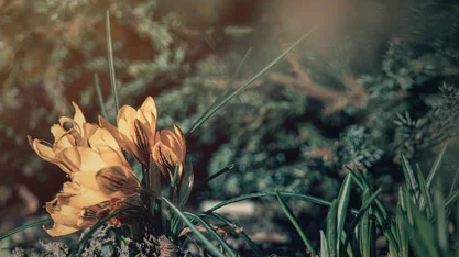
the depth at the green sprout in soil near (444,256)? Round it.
0.27 metres
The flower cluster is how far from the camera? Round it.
0.32 metres
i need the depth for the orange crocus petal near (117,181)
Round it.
0.32 metres
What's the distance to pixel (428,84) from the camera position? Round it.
0.45 metres
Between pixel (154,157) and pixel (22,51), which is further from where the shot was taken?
pixel (22,51)
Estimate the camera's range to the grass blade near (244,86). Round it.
0.35 metres
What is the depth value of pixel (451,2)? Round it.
0.42 metres
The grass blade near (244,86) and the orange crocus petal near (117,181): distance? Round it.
0.09 metres
